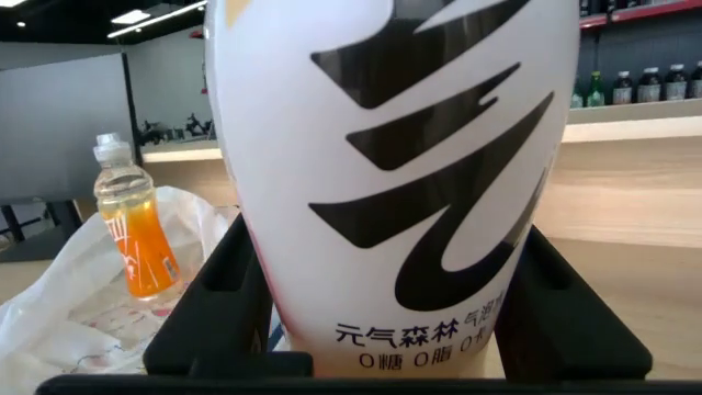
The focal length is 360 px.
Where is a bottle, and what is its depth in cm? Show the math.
Pixel: (125, 192)
Endpoints: (106, 134), (158, 301)
Apparent size = √((158 − 106)² + (301 − 134)²) = 175 px
Real size ≈ 22.1 cm
Distance = focal length × real size / apparent size = 360 × 22.1 / 175 = 45.5 cm
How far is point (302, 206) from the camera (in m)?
0.061
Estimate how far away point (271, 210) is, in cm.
6.4
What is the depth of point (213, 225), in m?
0.475
